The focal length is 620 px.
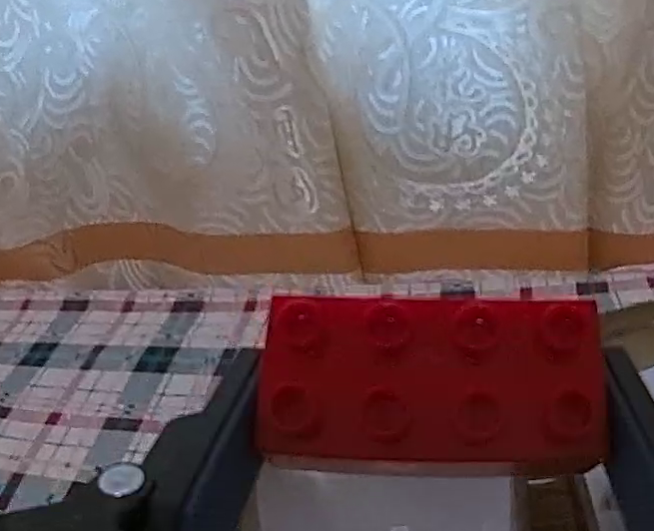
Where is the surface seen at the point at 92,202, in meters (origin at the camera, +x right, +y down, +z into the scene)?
(-0.171, -0.042, 0.420)

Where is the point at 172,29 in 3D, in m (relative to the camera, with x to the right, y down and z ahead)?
(-0.094, -0.133, 0.328)

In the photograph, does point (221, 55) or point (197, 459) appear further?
point (221, 55)

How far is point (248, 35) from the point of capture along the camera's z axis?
315 mm

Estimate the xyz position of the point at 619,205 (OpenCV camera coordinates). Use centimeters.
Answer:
(18.4, -3.6, 35.4)

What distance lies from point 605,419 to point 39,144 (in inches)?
15.82

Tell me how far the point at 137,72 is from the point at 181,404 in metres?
0.203

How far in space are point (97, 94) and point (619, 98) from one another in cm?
33.5

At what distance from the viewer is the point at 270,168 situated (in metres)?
0.364

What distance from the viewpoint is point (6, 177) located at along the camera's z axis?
39.1cm

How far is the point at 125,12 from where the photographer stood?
346 mm

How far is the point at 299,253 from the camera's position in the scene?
1.288ft

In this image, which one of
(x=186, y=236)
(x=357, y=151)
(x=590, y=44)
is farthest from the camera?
(x=186, y=236)

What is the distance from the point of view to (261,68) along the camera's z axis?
12.81 inches

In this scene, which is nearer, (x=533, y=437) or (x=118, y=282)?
(x=533, y=437)

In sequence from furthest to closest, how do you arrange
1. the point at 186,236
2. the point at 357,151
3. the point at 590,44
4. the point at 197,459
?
1. the point at 186,236
2. the point at 357,151
3. the point at 590,44
4. the point at 197,459

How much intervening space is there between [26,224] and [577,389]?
414 mm

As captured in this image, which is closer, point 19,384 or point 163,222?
point 19,384

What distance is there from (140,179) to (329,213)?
0.134 metres

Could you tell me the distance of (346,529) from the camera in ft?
0.703

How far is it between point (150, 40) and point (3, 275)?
0.219m

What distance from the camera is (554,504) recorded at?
0.170 metres

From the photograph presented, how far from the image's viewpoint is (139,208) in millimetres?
412
